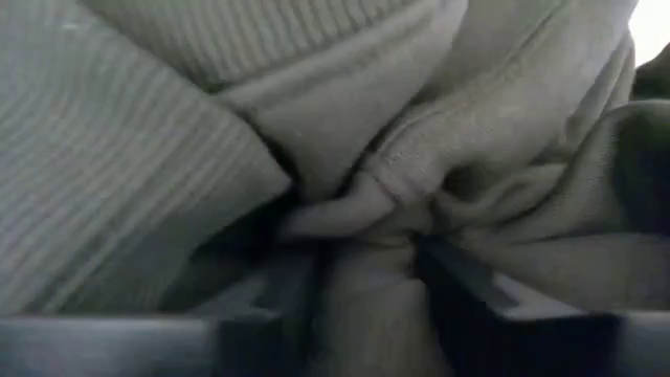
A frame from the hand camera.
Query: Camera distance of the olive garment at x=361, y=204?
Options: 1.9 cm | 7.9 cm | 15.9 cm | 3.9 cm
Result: 7.9 cm
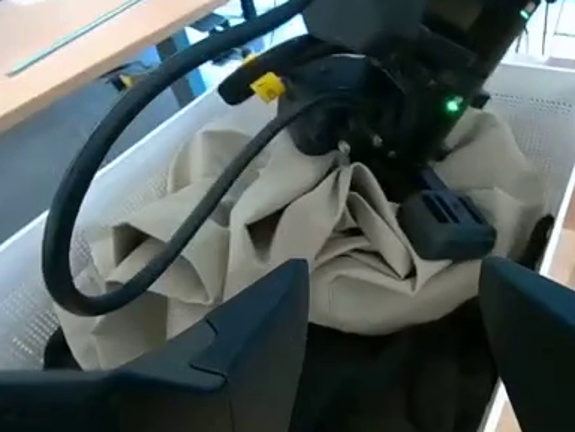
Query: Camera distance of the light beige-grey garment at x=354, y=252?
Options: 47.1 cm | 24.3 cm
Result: 24.3 cm
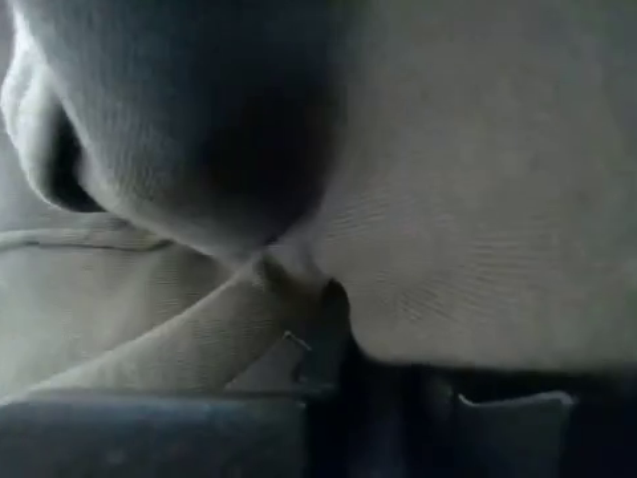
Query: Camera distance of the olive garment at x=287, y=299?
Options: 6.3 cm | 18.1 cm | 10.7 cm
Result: 10.7 cm
